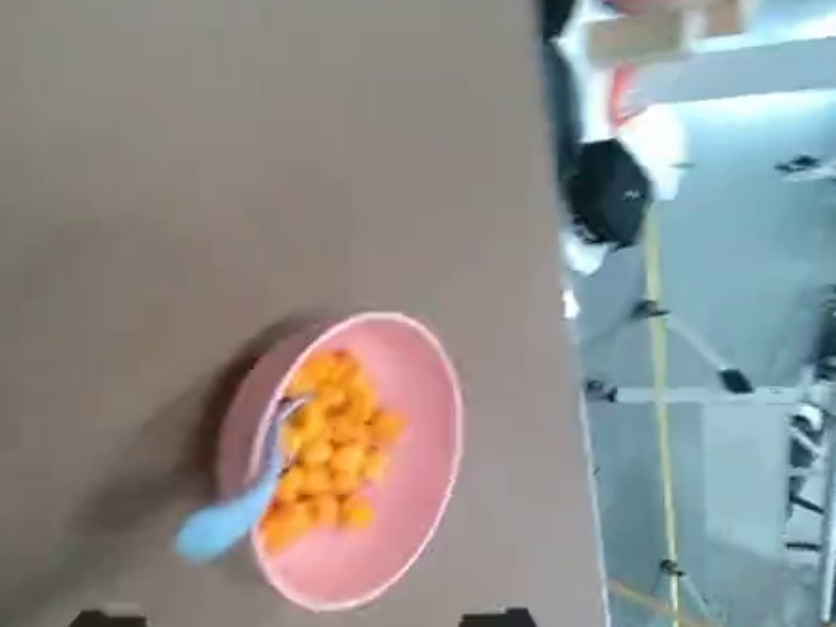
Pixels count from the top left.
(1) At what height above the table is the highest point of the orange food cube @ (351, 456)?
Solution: Its top is 2.7 centimeters up.
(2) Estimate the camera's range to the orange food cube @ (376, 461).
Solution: It's roughly 37.5 centimeters from the lens.
